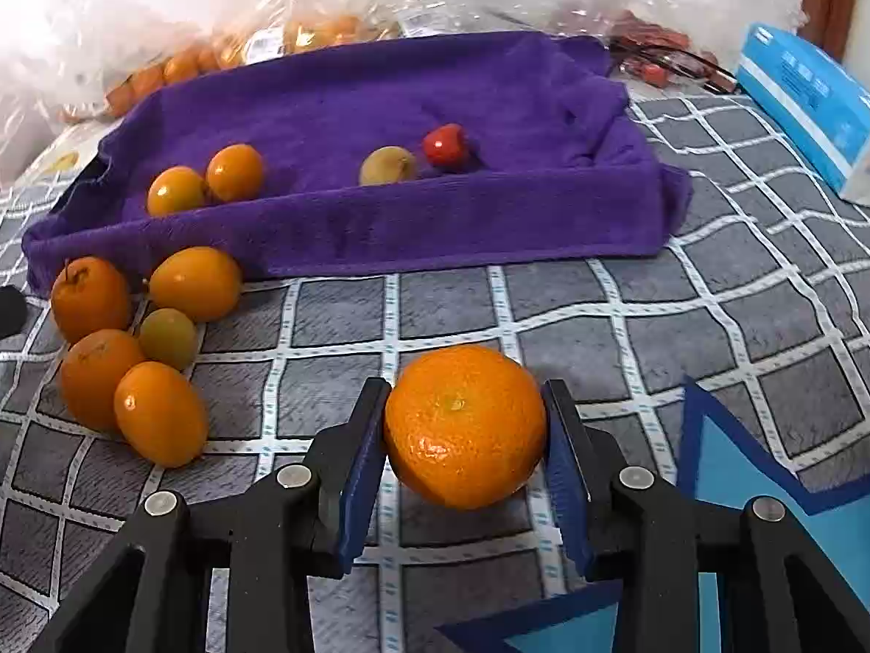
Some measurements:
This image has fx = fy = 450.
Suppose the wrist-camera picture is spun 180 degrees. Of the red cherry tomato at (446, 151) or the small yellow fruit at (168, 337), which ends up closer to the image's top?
the small yellow fruit
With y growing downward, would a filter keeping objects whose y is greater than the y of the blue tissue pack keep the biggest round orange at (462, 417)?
yes
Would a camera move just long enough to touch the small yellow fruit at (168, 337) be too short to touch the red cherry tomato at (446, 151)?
yes
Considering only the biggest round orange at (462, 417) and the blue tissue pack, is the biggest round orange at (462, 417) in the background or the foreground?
the foreground
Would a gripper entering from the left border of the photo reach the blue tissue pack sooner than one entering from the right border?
no
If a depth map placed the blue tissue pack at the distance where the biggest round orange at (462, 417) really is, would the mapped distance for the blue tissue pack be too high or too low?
too low
